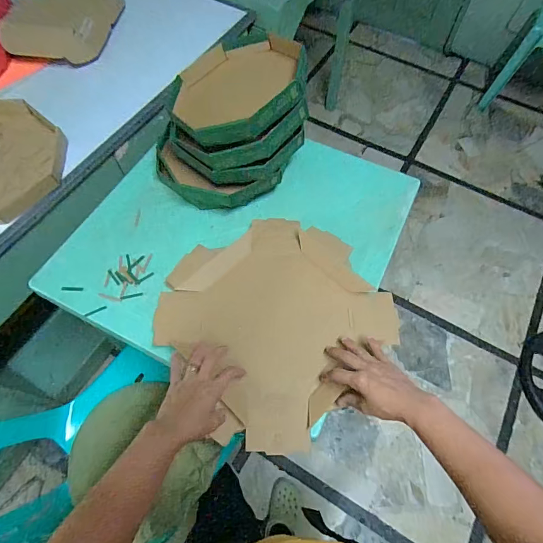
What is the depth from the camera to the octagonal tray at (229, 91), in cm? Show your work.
Opposite edges: (188, 134), (299, 42)
Real size across the line of sight ≈ 26.9 cm
Apparent size = sqrt((299 - 188)^2 + (134 - 42)^2) = 144 px
Focal length ≈ 360 px
Depth = focal length * real size / apparent size = 360 * 26.9 / 144 = 67.2 cm
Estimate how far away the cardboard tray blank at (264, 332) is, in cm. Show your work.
Opposite edges: (356, 273), (213, 439)
Real size across the line of sight ≈ 38.8 cm
Apparent size = sqrt((356 - 213)^2 + (439 - 273)^2) = 219 px
Depth = focal length * real size / apparent size = 360 * 38.8 / 219 = 63.8 cm
